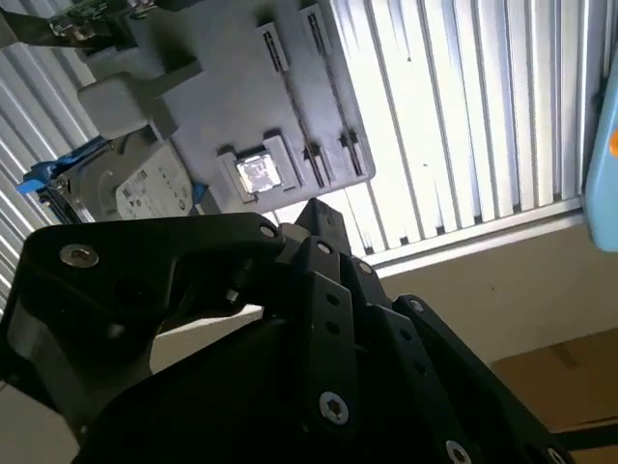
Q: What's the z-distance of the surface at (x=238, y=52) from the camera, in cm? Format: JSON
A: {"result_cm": 31.2}
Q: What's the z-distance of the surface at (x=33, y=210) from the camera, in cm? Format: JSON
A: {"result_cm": 39.9}
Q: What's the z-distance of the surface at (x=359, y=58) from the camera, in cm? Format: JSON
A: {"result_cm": 32.0}
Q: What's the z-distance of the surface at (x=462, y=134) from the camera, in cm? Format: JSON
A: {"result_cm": 35.4}
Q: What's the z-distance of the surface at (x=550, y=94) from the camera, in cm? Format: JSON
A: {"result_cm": 33.4}
